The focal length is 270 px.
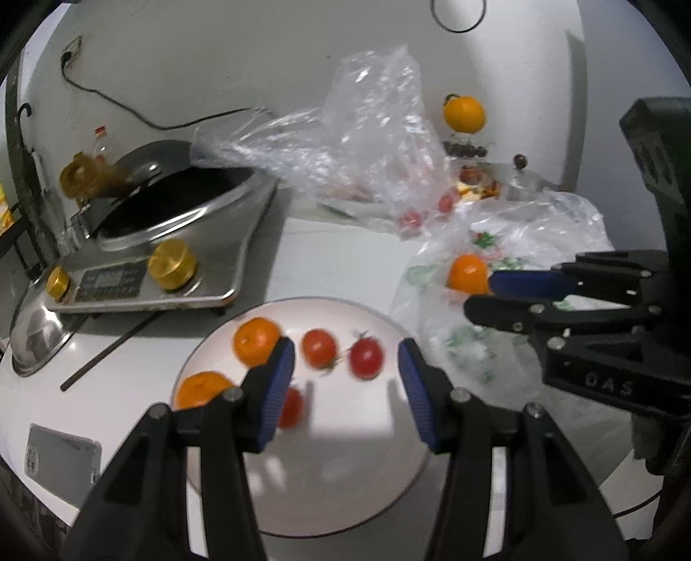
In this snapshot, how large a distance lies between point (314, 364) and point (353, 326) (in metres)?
0.042

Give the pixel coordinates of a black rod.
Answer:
(104, 354)

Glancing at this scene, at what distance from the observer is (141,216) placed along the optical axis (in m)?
0.251

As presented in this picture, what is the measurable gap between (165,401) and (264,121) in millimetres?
441

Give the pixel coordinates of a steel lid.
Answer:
[37, 341]

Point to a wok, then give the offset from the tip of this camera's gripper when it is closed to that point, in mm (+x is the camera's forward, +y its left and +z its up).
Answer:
(173, 225), offset (106, 182, 92)

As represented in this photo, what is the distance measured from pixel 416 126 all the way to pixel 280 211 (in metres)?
0.268

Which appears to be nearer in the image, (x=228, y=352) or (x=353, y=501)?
(x=353, y=501)

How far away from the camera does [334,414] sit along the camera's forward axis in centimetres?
16.0

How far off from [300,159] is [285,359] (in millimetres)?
327

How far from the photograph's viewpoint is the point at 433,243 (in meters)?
0.284

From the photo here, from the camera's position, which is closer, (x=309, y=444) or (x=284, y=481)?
(x=284, y=481)

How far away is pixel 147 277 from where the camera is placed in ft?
0.631

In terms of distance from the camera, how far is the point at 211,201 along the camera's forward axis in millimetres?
262

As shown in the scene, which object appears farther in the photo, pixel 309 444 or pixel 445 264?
pixel 445 264

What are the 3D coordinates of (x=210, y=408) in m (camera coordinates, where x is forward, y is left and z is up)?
(0.067, 0.041, -0.040)

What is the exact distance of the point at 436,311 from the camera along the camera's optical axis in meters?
0.228

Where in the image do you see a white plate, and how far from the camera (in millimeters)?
[346, 475], 125 millimeters

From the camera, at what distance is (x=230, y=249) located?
204 mm

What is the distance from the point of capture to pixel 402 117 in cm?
31.0

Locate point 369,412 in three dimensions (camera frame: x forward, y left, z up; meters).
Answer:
(0.160, -0.017, -0.089)
